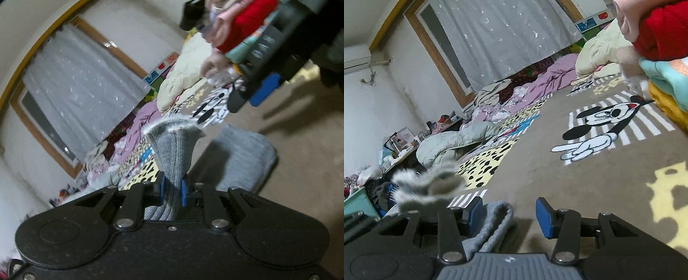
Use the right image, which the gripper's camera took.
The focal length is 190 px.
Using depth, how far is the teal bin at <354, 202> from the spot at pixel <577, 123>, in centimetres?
The straight-line distance between the teal bin at <354, 202> and the spot at pixel <577, 123> is 148.9 cm.
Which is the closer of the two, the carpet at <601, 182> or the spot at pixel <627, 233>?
Of the carpet at <601, 182> and the spot at pixel <627, 233>, the one in front from the camera's view is the spot at pixel <627, 233>.
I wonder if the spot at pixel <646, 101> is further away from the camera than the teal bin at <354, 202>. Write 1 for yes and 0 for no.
0
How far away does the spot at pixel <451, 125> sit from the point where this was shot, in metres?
The range from the camera to the spot at pixel <451, 125> is 1.932 m.
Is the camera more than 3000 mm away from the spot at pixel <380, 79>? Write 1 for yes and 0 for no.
0
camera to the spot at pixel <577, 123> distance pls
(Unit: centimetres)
The distance from the camera to the spot at pixel <577, 123> is 41.4 cm.
